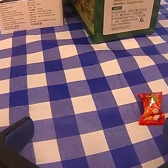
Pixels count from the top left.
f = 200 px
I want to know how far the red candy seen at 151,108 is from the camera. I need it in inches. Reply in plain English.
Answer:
9.4 inches or so.
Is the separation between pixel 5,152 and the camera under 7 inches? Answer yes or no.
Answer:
Yes
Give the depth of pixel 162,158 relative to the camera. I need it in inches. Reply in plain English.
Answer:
The camera is 8.2 inches from pixel 162,158.
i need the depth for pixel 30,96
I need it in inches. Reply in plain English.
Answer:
10.5 inches, roughly.
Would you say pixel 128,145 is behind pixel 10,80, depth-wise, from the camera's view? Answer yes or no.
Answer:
No
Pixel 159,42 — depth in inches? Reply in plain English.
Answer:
The depth is 13.6 inches.
